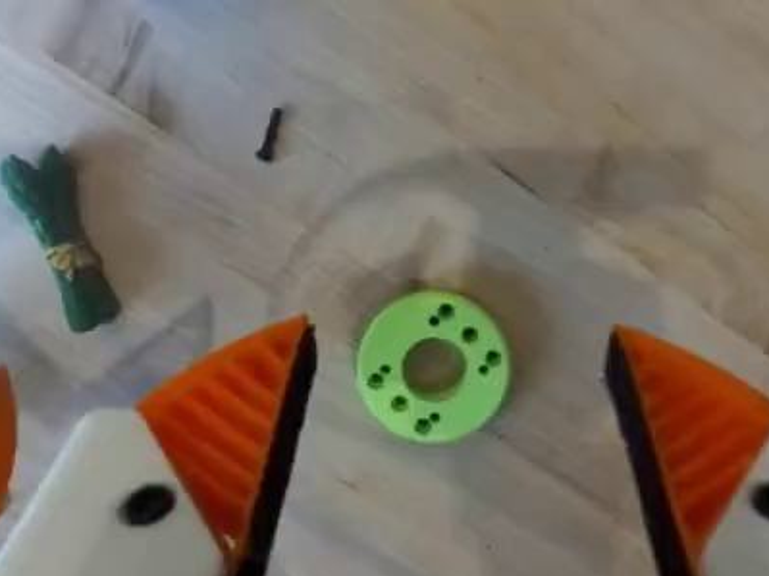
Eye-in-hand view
How wide does the green disc measure in metres? about 0.088 meters
how far apart the vegetable at (60, 239) and the loose screw at (270, 131)
Use metres. about 0.129 meters
